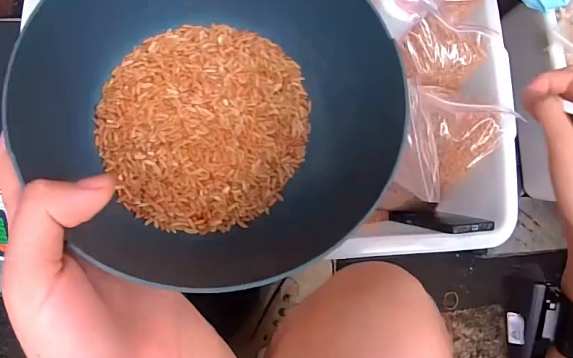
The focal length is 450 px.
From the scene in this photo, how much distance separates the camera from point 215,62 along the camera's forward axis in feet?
0.73

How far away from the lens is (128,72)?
0.21 metres

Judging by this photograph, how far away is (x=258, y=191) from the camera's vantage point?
0.733 ft

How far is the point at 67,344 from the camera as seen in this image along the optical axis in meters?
0.12

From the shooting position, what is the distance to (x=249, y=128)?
22.4cm

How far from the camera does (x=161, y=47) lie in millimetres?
218

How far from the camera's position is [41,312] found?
117 millimetres

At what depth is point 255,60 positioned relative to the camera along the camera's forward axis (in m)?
0.23
